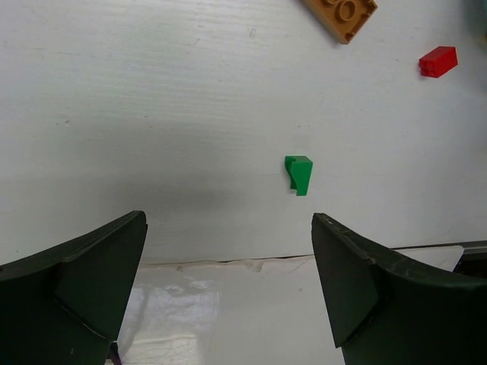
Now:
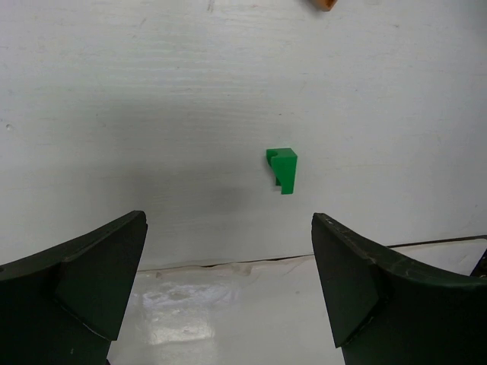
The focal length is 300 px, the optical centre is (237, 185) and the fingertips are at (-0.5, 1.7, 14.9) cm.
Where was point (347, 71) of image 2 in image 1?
[356, 94]
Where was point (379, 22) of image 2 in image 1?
[383, 56]
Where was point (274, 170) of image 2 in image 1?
[291, 174]
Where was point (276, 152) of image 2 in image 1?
[294, 158]
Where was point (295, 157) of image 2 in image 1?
[311, 163]
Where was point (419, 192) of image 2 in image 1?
[411, 201]
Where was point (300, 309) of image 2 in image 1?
[302, 307]
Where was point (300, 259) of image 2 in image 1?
[306, 258]
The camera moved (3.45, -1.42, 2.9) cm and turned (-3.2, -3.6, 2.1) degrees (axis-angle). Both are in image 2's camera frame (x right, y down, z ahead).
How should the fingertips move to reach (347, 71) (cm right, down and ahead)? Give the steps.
Match in image 1: (356, 94)
Lens distortion: small
With the camera's turn undone = (356, 94) rotated by (3.2, 3.6, -2.1) degrees = (377, 68)
Parallax in x = 377 − 347 = 30 px
Pixels from centre = 377 − 237 = 140 px
Depth = (focal length × move right − pixels from centre × move ahead) ÷ parallax = (300 × 3.45 − 140 × 2.9) ÷ 30 = (1035 − 406) ÷ 30 = 629 ÷ 30 = 21.0 cm
Right of the camera = (x − centre x) × depth ÷ focal length = (347 − 237) × 21.0 ÷ 300 = 7.7 cm
Down from the camera = (y − centre y) × depth ÷ focal length = (71 − 185) × 21.0 ÷ 300 = -8.0 cm
Offset = (right, down, depth) − fingertips = (7.7, -8.0, 21.0) − (-0.5, 1.7, 14.9) = (8.2, -9.7, 6.1) cm
Between the fingers? no
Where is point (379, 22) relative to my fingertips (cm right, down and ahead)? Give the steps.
Match in image 1: (383, 56)
Lens distortion: small
With the camera's turn undone = (383, 56) rotated by (3.2, 3.6, -2.1) degrees = (406, 25)
Parallax in x = 406 − 379 = 27 px
Pixels from centre = 406 − 237 = 169 px
Depth = (focal length × move right − pixels from centre × move ahead) ÷ parallax = (300 × 3.45 − 169 × 2.9) ÷ 27 = (1035 − 490.1) ÷ 27 = 544.9 ÷ 27 = 20.2 cm
Right of the camera ≈ 9.7 cm
Down from the camera ≈ -11.2 cm
Offset = (right, down, depth) − fingertips = (9.7, -11.2, 20.2) − (-0.5, 1.7, 14.9) = (10.2, -12.9, 5.3) cm
Between the fingers? no
